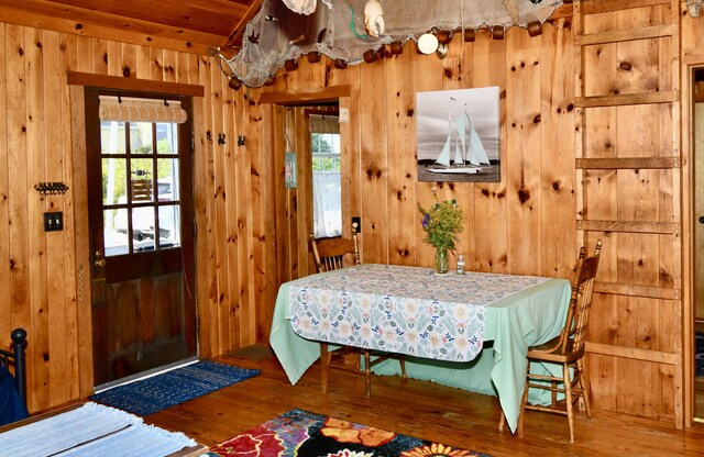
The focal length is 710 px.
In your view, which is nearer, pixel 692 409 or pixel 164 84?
pixel 692 409

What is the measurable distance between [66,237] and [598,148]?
3333 millimetres

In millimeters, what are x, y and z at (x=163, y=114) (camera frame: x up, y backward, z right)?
(808, -5070, -1339)

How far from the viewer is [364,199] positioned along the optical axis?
17.2 feet

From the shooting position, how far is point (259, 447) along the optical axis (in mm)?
3766

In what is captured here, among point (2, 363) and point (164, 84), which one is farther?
point (164, 84)

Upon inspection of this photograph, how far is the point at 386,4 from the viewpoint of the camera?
468 centimetres

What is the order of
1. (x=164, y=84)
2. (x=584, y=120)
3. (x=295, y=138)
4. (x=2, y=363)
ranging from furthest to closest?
(x=295, y=138) > (x=164, y=84) > (x=584, y=120) > (x=2, y=363)

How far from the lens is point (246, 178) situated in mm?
5809

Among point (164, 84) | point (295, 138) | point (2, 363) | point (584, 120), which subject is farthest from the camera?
point (295, 138)

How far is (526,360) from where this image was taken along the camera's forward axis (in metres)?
3.81

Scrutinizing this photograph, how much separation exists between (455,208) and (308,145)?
203 centimetres

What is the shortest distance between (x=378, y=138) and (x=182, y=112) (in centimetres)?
145

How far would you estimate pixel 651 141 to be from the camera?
4055 mm

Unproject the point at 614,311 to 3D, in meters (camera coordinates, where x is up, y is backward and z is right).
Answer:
(-0.49, -4.22, 1.55)

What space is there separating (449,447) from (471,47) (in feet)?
8.30

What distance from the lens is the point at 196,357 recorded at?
5496 mm

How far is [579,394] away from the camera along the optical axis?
4051 millimetres

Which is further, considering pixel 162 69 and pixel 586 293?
pixel 162 69

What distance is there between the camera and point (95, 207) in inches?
185

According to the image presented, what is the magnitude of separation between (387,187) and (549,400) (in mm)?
1820

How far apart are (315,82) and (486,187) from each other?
1641 mm

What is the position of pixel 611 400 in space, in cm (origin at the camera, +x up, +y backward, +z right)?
(-102, -425, 154)
